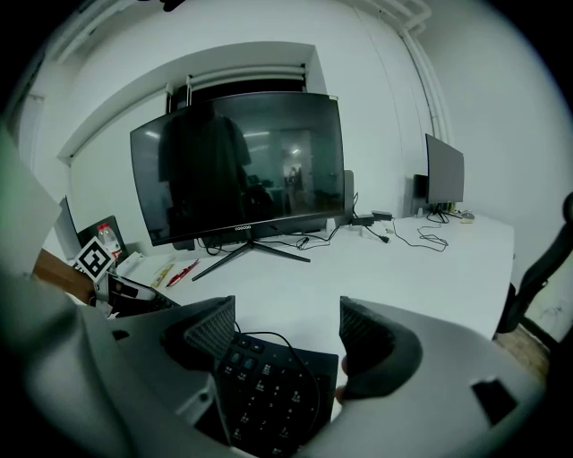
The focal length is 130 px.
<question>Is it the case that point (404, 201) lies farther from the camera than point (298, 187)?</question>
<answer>Yes.</answer>
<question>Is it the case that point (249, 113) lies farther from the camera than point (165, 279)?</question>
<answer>No.</answer>
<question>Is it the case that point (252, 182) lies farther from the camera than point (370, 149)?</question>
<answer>No.</answer>
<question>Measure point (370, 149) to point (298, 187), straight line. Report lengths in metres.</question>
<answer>The straight-line distance between point (370, 149) and point (298, 187) is 0.538 meters.</answer>
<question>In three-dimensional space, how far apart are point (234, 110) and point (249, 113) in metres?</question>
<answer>Going straight from point (234, 110) to point (249, 113) covers 0.039 meters.</answer>
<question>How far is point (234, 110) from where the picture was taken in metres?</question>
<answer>The photo places point (234, 110) at a depth of 0.253 meters.</answer>
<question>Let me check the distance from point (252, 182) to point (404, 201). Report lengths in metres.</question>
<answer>A string stretched from point (252, 182) to point (404, 201) would measure 0.940 meters.</answer>
